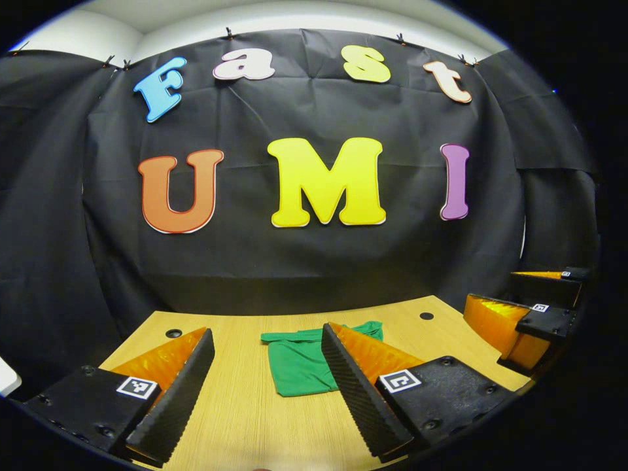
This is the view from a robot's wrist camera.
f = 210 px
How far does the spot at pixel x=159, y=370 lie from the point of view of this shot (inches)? 2.3 inches
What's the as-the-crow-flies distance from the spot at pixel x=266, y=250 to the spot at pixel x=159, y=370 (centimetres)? 54.9 centimetres
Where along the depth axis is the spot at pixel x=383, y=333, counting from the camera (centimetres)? 53.4 centimetres
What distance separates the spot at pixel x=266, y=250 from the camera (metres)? 0.602 metres
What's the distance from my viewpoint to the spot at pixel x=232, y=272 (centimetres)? 59.6 centimetres
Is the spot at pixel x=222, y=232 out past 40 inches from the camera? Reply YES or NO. NO
